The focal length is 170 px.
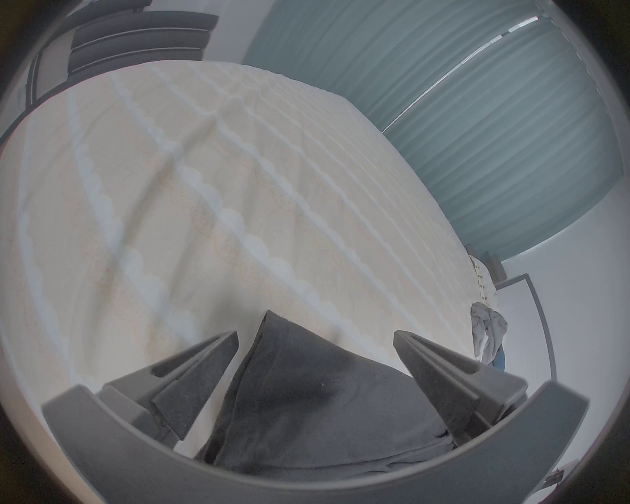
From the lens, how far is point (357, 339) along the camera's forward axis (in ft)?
0.508

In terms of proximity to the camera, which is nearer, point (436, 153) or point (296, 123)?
point (296, 123)

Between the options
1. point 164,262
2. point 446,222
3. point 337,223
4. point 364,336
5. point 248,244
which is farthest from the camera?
point 446,222

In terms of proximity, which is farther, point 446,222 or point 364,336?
point 446,222

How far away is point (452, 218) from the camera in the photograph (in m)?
1.314

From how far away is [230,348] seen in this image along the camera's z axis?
0.079m

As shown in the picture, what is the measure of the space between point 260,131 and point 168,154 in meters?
0.128

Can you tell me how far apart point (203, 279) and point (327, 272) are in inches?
4.30

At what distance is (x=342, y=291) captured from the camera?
16.8cm

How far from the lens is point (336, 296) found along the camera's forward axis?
0.161 m

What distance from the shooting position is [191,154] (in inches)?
4.97

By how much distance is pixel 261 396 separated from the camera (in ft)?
0.283

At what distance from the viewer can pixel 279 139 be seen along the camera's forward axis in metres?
0.213

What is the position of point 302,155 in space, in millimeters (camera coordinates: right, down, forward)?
(-16, -140, 226)

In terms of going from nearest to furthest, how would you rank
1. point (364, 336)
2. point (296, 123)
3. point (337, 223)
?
point (364, 336) < point (337, 223) < point (296, 123)

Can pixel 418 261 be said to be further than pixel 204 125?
Yes

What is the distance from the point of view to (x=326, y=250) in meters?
0.179

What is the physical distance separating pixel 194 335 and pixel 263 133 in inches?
9.61

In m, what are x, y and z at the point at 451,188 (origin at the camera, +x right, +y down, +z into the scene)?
(1.198, -0.554, 1.171)

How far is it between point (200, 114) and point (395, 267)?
13.78 inches

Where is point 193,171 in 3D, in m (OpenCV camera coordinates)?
(-0.107, -0.071, 0.123)

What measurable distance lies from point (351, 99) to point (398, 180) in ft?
3.895

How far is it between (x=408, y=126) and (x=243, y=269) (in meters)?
1.601
